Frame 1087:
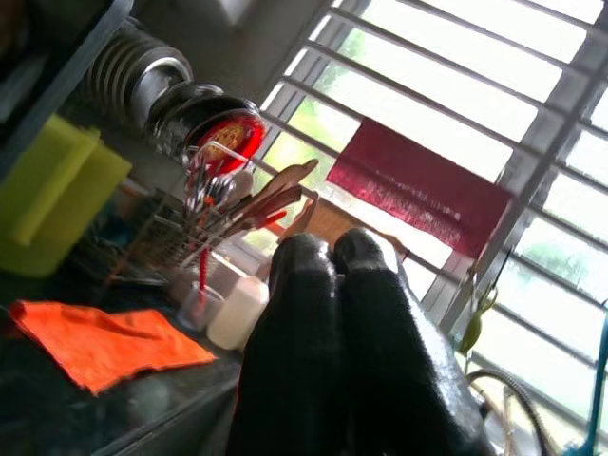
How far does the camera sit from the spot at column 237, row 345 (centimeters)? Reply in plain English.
76 cm or so.
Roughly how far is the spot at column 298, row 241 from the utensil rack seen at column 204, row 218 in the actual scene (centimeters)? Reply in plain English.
59 cm or so.
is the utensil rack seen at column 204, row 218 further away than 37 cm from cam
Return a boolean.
True
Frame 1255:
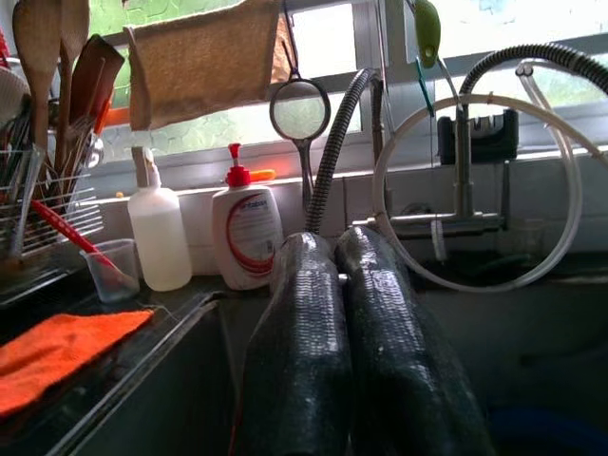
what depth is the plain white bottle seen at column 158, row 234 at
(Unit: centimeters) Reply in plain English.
That's 53 cm.
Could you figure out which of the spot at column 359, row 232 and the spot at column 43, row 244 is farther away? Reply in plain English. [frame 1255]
The more distant is the spot at column 43, row 244.
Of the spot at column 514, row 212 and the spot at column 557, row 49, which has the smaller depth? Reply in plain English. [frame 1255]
The spot at column 557, row 49 is in front.
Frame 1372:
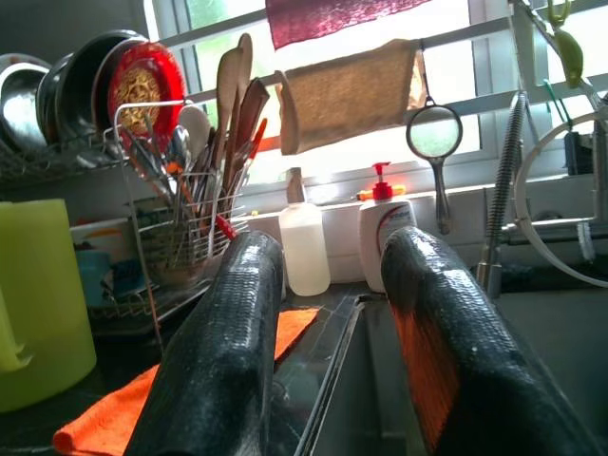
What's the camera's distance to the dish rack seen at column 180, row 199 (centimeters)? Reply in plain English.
Approximately 50 cm.
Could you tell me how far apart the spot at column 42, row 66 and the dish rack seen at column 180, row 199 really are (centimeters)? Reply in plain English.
Straight line: 36 cm.
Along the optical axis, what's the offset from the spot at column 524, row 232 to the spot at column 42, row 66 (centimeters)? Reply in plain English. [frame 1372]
About 12 cm further away.
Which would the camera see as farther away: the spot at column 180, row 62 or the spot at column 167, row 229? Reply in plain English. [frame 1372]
I think the spot at column 180, row 62.
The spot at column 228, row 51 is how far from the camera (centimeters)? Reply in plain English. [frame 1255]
Close to 50 cm.
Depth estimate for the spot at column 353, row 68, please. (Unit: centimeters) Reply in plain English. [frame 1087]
Close to 88 cm.
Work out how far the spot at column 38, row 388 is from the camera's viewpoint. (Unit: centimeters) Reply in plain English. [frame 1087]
It's about 34 cm away.
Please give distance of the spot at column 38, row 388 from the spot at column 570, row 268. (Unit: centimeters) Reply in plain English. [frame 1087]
Estimated: 87 cm.
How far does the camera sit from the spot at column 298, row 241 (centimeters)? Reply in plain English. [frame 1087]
The camera is 9 cm from the spot at column 298, row 241.
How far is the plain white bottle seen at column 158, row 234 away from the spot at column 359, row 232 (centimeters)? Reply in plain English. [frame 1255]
49 cm or so.
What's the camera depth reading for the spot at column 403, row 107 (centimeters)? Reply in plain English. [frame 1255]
I'd say 45 cm.
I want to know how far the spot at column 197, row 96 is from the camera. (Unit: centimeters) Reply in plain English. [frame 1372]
Looks like 66 cm.
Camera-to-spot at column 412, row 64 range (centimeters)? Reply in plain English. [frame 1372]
Somewhere near 57 cm.
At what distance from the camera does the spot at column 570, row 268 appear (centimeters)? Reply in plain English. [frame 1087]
Roughly 75 cm from the viewpoint.
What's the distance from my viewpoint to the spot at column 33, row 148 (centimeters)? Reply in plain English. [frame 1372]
The spot at column 33, row 148 sits about 54 cm away.
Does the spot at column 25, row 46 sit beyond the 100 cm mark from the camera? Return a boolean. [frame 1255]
False
